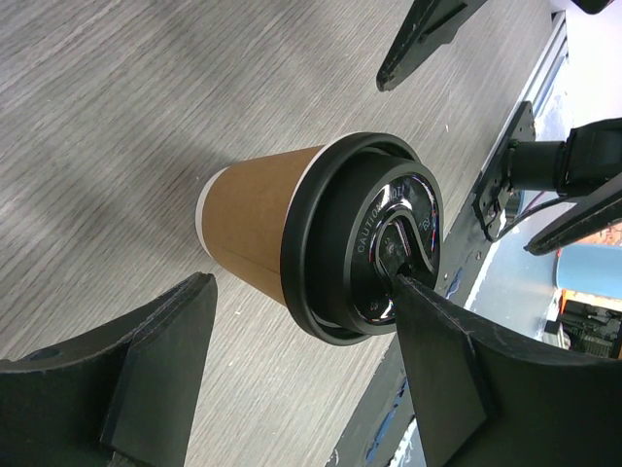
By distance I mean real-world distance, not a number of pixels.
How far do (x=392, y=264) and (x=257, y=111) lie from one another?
12.8 centimetres

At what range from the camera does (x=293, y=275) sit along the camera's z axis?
13.1 centimetres

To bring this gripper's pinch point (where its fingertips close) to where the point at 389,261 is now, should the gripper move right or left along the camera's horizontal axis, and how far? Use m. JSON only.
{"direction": "right", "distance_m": 0.034}

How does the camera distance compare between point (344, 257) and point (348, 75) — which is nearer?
point (344, 257)

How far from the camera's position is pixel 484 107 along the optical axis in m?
0.445

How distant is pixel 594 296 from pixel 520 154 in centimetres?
50.4

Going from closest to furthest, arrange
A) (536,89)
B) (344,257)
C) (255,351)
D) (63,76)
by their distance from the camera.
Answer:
(344,257)
(63,76)
(255,351)
(536,89)

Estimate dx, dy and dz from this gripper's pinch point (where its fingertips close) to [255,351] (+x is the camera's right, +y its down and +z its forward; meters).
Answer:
(-0.034, 0.058, 0.100)

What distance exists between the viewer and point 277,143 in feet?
0.782

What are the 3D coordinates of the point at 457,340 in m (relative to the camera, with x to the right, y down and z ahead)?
(0.033, 0.024, 0.086)

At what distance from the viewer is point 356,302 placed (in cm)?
13.7

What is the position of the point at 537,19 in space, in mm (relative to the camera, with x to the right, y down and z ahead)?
(319, -304, 532)

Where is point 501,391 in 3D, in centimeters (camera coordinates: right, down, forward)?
(3.4, 2.8, 6.7)

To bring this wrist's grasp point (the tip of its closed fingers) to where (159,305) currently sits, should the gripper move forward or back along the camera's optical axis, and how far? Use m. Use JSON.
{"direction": "back", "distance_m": 0.043}

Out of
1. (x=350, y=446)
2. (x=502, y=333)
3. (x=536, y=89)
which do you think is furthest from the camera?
(x=536, y=89)

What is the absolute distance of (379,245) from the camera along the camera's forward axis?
142 millimetres

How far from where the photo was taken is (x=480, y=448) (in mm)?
76

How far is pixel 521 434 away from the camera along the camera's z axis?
0.063 metres

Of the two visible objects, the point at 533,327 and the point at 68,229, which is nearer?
the point at 68,229

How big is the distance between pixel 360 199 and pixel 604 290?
0.837 meters

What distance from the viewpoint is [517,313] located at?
64.4cm

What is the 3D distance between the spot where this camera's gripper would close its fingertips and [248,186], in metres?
0.049

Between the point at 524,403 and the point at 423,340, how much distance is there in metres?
0.051

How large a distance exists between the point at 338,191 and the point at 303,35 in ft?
0.509

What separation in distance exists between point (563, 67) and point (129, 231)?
0.744 m

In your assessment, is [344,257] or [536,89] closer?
[344,257]

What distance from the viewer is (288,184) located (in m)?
0.142
